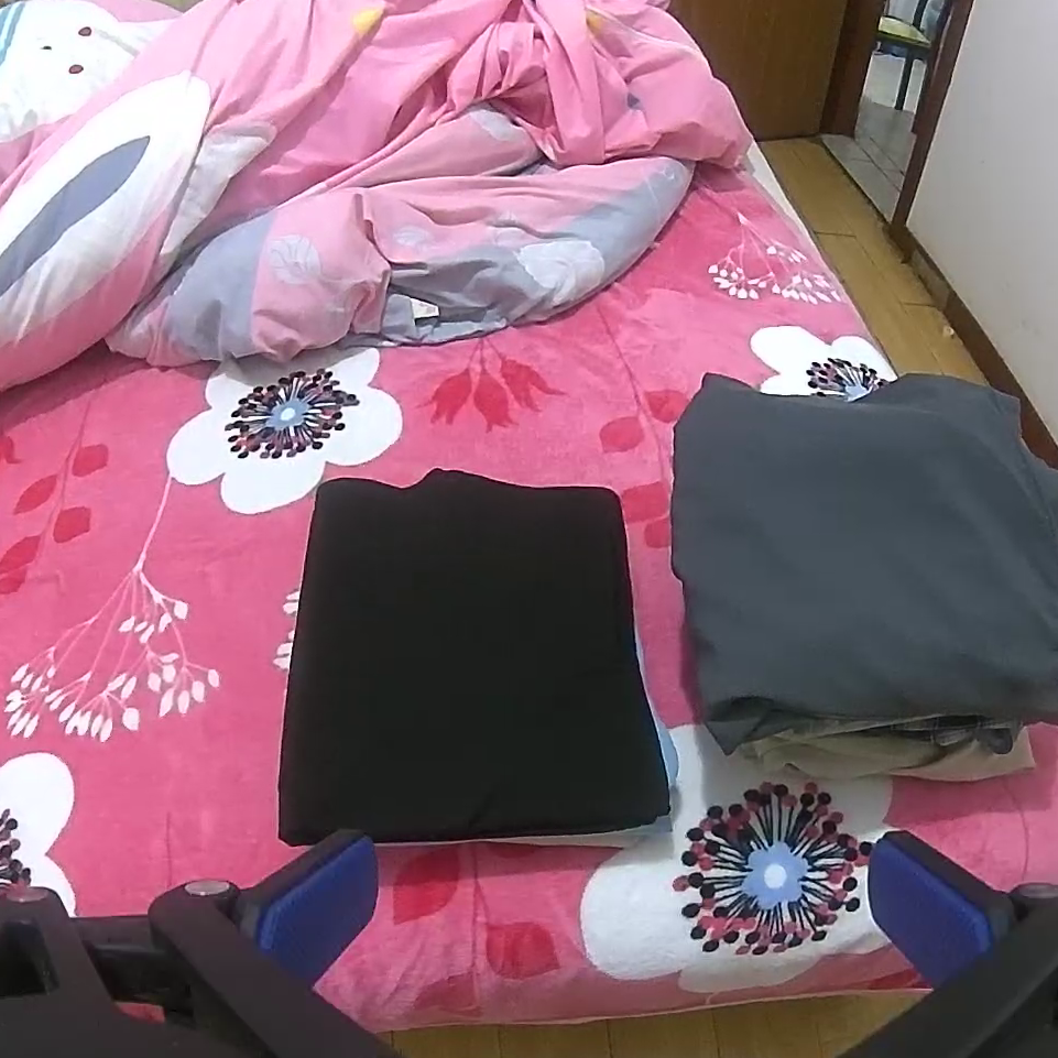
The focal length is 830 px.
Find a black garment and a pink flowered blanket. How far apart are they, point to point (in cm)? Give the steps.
Black garment: at (461, 682), depth ≈ 51.3 cm
Pink flowered blanket: at (95, 577), depth ≈ 63.0 cm
Difference across the image ≈ 37.7 cm
Depth difference = 63.0 - 51.3 = 11.7 cm
Distance = sqrt(difference across the image^2 + depth difference^2) = sqrt(37.7^2 + 11.7^2) = 39.5 cm
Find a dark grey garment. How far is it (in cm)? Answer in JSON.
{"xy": [877, 557], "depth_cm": 47.0}
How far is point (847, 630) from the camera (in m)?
0.45
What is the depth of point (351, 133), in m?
0.77
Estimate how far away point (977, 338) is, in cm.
171.1
